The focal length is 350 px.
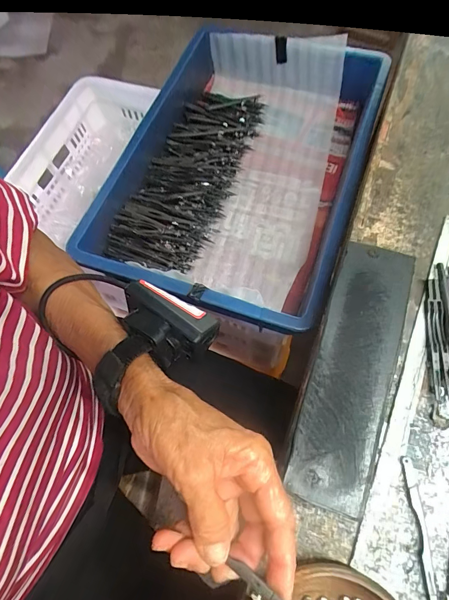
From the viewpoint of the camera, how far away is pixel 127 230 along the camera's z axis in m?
0.428

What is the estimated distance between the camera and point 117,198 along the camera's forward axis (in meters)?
0.444

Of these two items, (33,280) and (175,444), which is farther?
(33,280)

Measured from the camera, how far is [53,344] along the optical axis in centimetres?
28.1

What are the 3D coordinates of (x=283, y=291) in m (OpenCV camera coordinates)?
(0.071, -0.011, 0.423)

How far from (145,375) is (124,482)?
299 millimetres

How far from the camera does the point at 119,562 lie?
32.9 cm

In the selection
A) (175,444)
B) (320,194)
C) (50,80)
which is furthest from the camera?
(50,80)

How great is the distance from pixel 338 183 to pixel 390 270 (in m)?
0.216

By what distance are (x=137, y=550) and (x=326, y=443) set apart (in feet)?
0.723

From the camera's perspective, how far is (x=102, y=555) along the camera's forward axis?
0.328 metres

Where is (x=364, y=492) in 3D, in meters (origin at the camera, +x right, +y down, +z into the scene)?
(0.096, 0.133, 0.241)

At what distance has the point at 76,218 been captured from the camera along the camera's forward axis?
622mm

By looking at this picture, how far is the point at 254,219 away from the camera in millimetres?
468

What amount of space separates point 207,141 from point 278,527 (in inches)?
17.41

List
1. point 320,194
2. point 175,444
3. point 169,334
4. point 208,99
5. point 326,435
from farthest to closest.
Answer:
1. point 208,99
2. point 320,194
3. point 326,435
4. point 169,334
5. point 175,444

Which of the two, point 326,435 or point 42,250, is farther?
point 42,250

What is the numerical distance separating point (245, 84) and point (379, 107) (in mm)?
192

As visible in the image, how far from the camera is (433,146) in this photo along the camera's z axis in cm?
36.3

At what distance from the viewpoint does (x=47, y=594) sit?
307 mm

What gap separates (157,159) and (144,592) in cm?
48.4

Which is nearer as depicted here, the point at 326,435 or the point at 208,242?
the point at 326,435

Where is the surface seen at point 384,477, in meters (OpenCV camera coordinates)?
(0.116, 0.128, 0.253)
